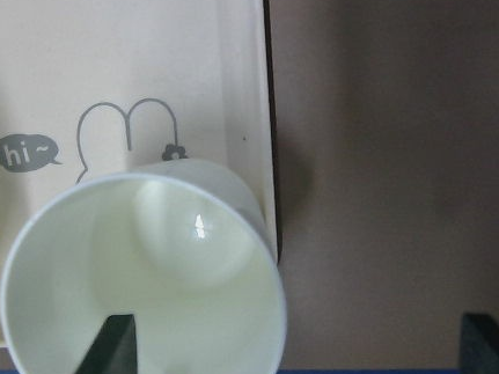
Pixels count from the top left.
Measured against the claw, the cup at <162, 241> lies left.
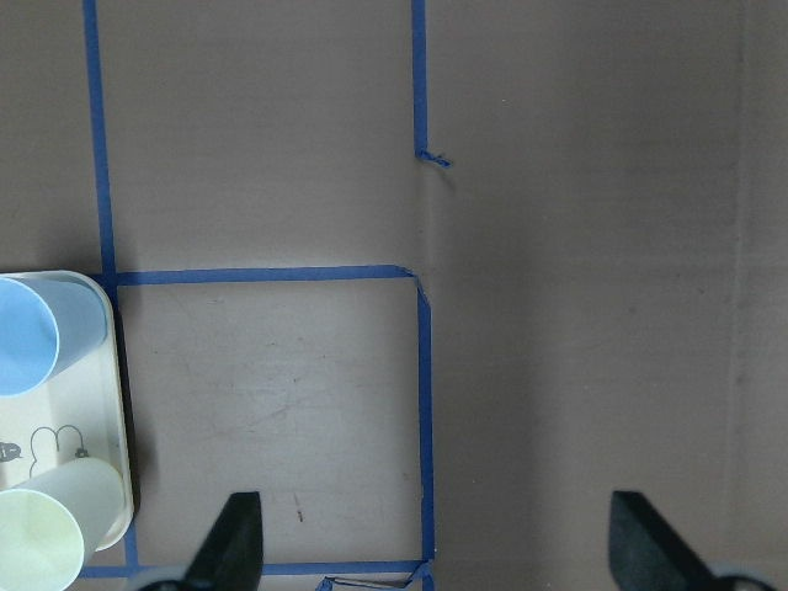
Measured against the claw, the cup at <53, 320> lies left.
